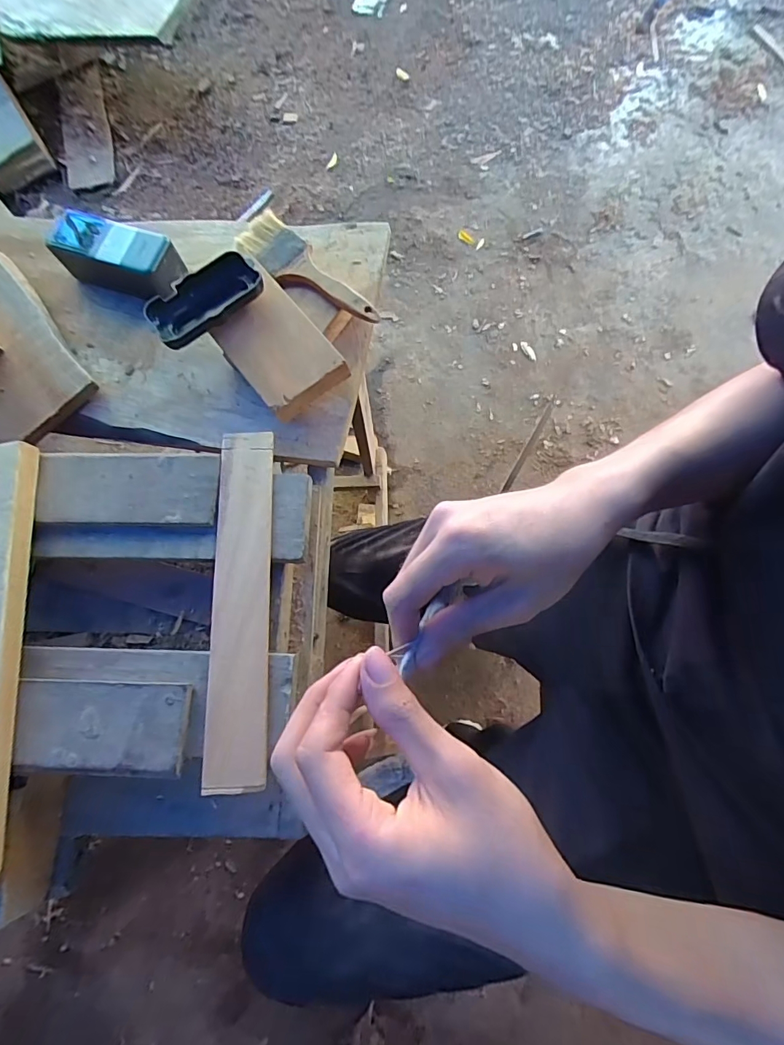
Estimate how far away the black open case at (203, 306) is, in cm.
45.0
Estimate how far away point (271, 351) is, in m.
0.447
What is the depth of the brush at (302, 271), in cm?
49.7
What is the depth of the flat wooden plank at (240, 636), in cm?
40.0
